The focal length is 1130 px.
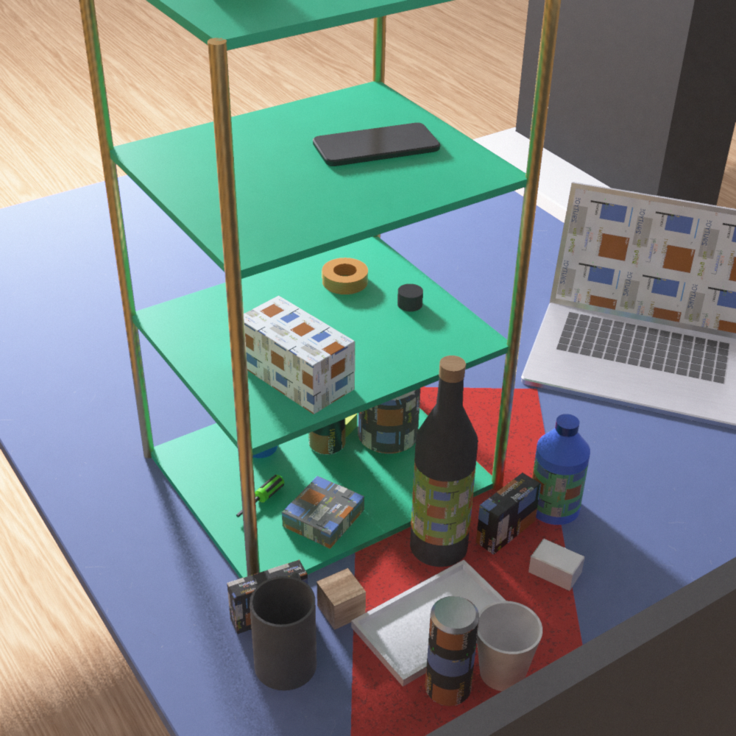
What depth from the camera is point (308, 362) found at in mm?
1269

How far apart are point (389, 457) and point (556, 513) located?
0.250 meters

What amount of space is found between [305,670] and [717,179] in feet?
7.481

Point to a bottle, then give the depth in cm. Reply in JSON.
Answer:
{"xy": [444, 473], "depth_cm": 135.3}

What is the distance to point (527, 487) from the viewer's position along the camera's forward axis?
1470mm

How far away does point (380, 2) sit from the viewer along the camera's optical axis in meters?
1.050

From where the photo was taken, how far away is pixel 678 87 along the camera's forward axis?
2822mm

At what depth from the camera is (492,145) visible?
334.8 cm

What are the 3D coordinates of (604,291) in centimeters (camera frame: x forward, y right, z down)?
(188.5, 39.6, -12.9)

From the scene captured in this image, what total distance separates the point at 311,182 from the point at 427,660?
551mm

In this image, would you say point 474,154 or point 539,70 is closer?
point 539,70

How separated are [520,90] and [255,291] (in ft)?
6.746

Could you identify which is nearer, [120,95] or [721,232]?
[721,232]

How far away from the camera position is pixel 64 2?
16.809 ft

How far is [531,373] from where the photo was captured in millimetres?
1761

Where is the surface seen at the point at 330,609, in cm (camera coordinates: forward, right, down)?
(135.7, -4.5, 29.1)

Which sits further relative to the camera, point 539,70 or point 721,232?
point 721,232

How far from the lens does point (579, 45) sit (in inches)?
120.75
